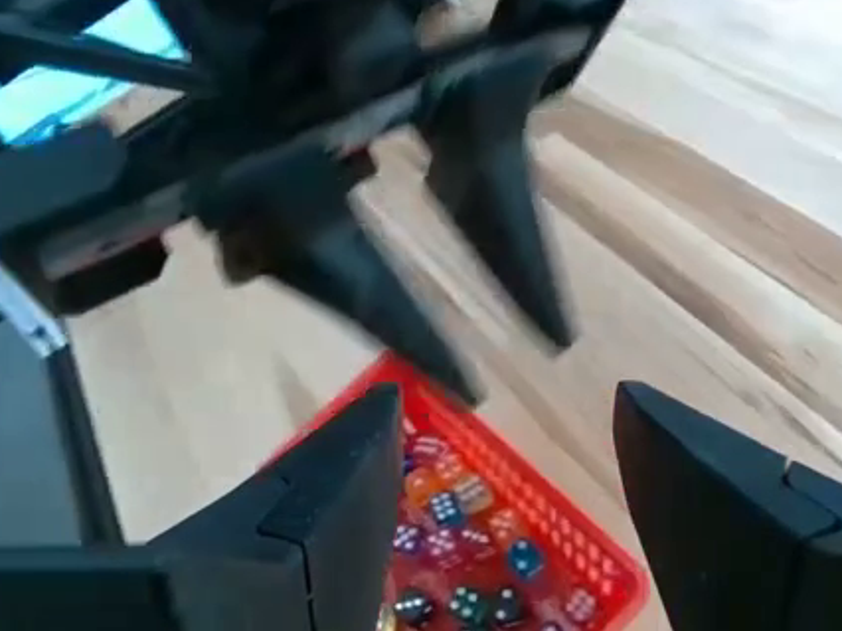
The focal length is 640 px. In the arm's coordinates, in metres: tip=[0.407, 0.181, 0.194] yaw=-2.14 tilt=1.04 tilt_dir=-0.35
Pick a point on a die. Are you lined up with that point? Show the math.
Die: at (412, 608)
Spot straight below the gripper: (636, 591)
Gap right in the image ≈ -0.102 m
Gap up in the image ≈ 0.009 m (measured parallel to the ground, though from here the point appears below the landing spot)
Image right, in the arm's axes = (cos(yaw), sin(yaw)) = (cos(-2.14), sin(-2.14)) = (-0.539, -0.842)
Image up, in the arm's axes = (-sin(yaw), cos(yaw)) = (0.842, -0.539)
Move = gap right × image right + gap up × image up = -0.102 × (-0.539, -0.842) + 0.009 × (0.842, -0.539) = (0.063, 0.081) m
Target = tip + move = (0.407, 0.181) + (0.063, 0.081) = (0.470, 0.262) m
Distance to move = √(0.063² + 0.081²) = 0.103 m
Lined up (within 0.02 m)? 0.103 ≥ 0.02, so no
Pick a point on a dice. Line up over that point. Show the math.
Dice: at (526, 558)
Spot straight below the gripper: (636, 591)
Gap right in the image ≈ -0.049 m
Gap up in the image ≈ 0.025 m
Image right, in the arm's axes = (cos(yaw), sin(yaw)) = (cos(-2.14), sin(-2.14)) = (-0.539, -0.842)
Image up, in the arm's axes = (-sin(yaw), cos(yaw)) = (0.842, -0.539)
Move = gap right × image right + gap up × image up = -0.049 × (-0.539, -0.842) + 0.025 × (0.842, -0.539) = (0.047, 0.028) m
Target = tip + move = (0.407, 0.181) + (0.047, 0.028) = (0.454, 0.209) m
Distance to move = √(0.047² + 0.028²) = 0.055 m
Lined up already (within 0.02 m)? 0.055 ≥ 0.02, so no
